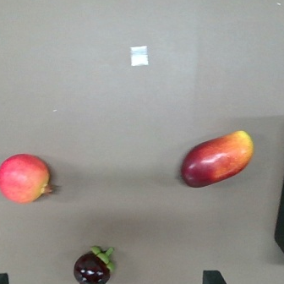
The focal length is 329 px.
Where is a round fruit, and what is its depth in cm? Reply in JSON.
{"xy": [24, 179], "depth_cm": 49.3}
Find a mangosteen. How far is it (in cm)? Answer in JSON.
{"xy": [93, 268], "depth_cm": 52.8}
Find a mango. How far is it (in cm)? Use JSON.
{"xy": [216, 159], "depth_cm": 48.5}
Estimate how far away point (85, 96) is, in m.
0.532
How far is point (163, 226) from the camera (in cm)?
56.2
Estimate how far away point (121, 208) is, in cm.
56.0
